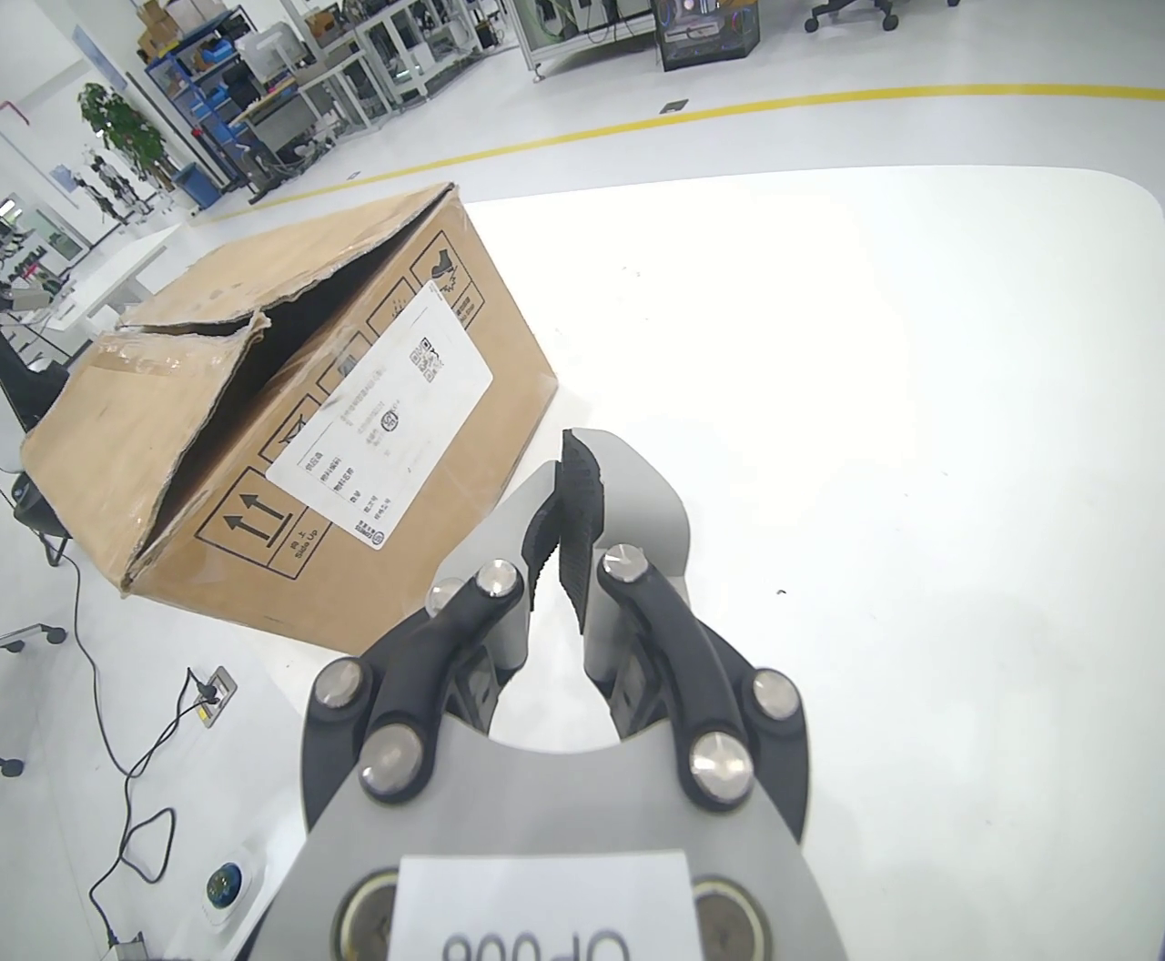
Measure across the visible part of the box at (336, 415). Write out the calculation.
Real span ≈ 23.3 cm
Edge pixels: (108, 578), (508, 294)
Apparent span = √((508 - 108)² + (578 - 294)²) = 491 px
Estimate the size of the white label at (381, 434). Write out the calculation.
Real span ≈ 12.5 cm
Edge pixels: (320, 513), (464, 330)
Apparent span = √((464 - 320)² + (513 - 330)²) = 233 px
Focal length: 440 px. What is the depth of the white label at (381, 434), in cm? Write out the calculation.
Distance = focal length × real span / apparent span = 440 × 12.5 / 233 = 23.6 cm
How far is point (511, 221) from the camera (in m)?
0.56
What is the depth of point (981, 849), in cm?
14.0
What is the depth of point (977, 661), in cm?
17.2
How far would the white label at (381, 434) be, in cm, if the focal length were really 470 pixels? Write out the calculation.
Distance = focal length × real span / apparent span = 470 × 12.5 / 233 = 25.2 cm
